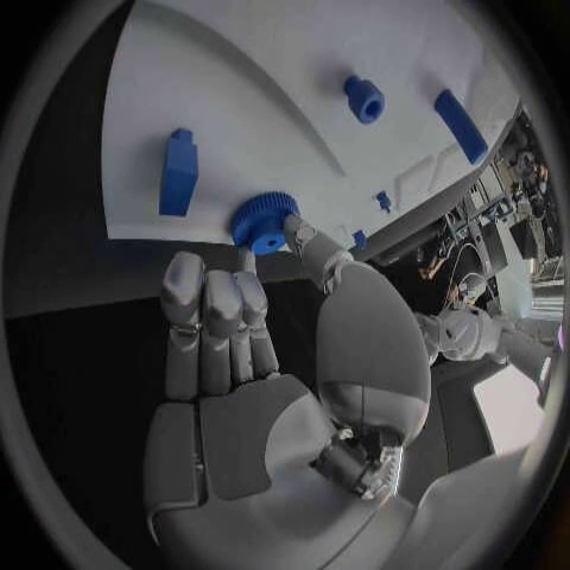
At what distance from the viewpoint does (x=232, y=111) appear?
0.053 meters

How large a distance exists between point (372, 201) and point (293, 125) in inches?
5.93

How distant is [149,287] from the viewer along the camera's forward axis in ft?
0.544

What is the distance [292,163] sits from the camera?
0.093 m

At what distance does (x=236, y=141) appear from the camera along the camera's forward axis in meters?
0.068

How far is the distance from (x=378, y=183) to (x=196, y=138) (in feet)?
0.556

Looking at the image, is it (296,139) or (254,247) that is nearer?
(296,139)

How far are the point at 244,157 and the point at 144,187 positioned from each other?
0.189 ft

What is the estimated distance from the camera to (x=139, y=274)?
135 millimetres

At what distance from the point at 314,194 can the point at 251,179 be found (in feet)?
0.202

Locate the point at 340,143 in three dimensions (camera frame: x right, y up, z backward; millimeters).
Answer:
(37, 70, -80)

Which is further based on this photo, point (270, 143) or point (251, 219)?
point (251, 219)

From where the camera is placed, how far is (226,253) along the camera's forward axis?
6.81 inches

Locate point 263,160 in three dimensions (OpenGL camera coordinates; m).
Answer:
(-0.010, 0.059, -0.085)

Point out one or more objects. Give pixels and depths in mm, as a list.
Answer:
- blue block (179, 173): 44 mm
- gear (264, 222): 118 mm

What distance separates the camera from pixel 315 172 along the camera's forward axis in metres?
0.107

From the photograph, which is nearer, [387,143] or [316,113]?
[316,113]

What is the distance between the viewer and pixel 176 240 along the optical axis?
0.117 m
